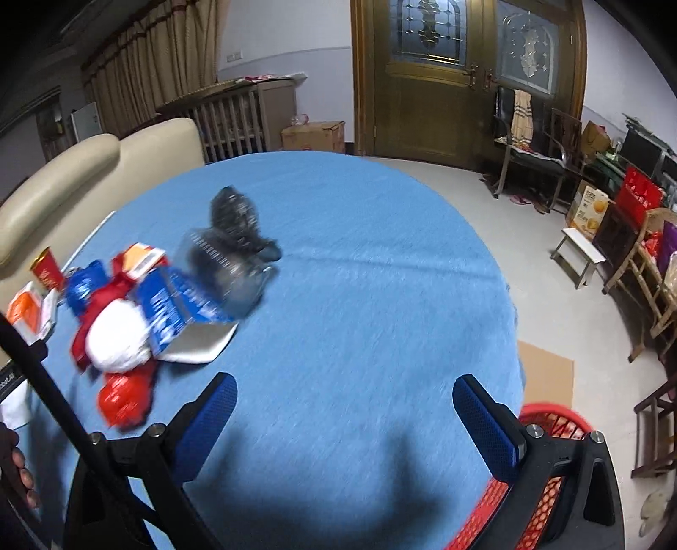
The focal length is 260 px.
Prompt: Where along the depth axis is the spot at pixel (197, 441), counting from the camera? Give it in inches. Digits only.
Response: 2.6

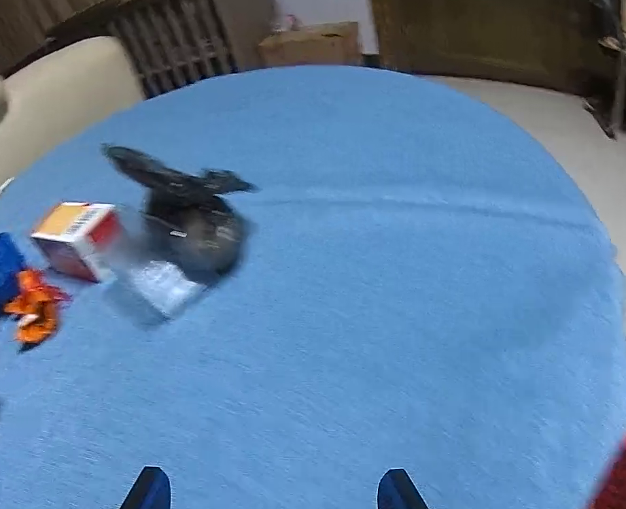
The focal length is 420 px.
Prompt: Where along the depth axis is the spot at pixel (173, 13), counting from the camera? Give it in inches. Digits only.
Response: 70.6

